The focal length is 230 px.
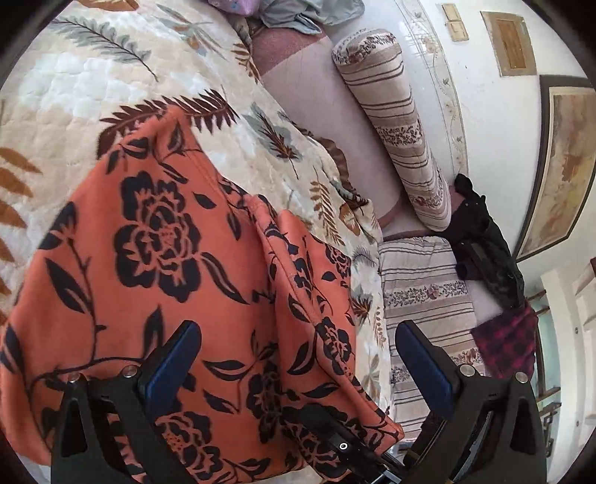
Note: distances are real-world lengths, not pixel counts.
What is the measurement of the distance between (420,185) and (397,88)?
32.9 centimetres

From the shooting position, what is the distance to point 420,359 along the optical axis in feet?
0.255

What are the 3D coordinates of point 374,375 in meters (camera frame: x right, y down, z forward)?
(0.173, 0.269, 0.443)

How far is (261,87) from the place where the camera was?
368mm

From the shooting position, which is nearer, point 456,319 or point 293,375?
point 293,375

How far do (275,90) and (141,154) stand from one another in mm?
455

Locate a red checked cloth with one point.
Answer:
(510, 335)

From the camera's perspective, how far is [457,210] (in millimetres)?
845

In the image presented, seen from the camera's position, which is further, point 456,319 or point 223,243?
point 456,319

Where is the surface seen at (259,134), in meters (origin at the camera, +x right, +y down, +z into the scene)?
(-0.058, -0.186, 0.312)

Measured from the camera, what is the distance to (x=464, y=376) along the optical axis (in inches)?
2.25

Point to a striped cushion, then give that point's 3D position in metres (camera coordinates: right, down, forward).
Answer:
[425, 298], at (0.444, 0.147, 0.697)

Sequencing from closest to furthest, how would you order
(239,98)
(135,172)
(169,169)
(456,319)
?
(135,172) < (169,169) < (239,98) < (456,319)

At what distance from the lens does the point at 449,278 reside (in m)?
0.712

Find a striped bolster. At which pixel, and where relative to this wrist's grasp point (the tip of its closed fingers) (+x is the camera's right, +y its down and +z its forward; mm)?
[395, 123], offset (242, -361, 327)

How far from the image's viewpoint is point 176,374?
7.6cm

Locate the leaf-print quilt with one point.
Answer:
(75, 86)

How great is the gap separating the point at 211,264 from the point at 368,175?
62.0cm

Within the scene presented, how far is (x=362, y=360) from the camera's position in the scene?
16.57 inches

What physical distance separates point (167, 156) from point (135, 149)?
32mm

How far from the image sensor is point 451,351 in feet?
1.895
